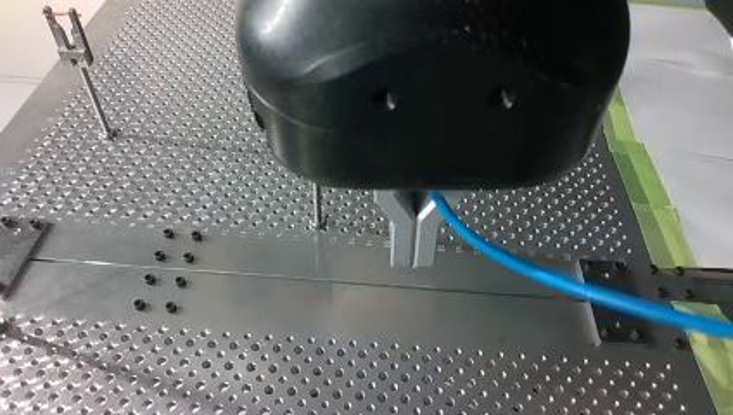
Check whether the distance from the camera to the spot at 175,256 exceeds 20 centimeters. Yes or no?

yes

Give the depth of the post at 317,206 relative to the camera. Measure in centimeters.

57.3 centimeters

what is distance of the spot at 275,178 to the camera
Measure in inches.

25.2 inches

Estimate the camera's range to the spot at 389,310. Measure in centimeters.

52.5 centimeters

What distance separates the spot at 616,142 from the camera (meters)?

0.722 meters

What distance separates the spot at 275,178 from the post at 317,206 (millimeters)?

94 millimeters

